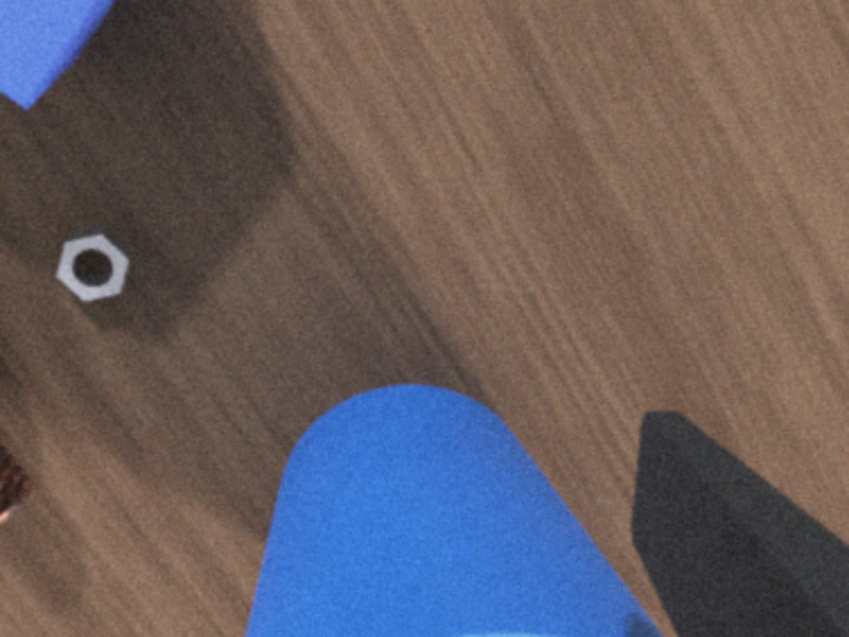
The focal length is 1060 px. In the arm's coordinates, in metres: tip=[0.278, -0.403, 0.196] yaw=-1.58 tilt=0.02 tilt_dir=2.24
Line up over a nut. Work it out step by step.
Nut: at (82, 276)
Going straight down, the gripper lands at: (275, 195)
Offset right in the image ≈ -0.040 m
Offset up in the image ≈ -0.015 m
Image right, in the arm's axes = (cos(yaw), sin(yaw)) = (cos(-1.58), sin(-1.58)) = (-0.009, -1.000)
Image up, in the arm's axes = (-sin(yaw), cos(yaw)) = (1.000, -0.009)
Move = offset right · image right + offset up · image up = -0.040 · (-0.009, -1.000) + (-0.015) · (1.000, -0.009) = (-0.015, 0.040) m
New position = tip + move = (0.278, -0.403) + (-0.015, 0.040) = (0.263, -0.363) m
Length of the move = √((-0.015)² + 0.040²) = 0.043 m
Lined up before the move (within 0.02 m)? 0.043 ≥ 0.02, so no
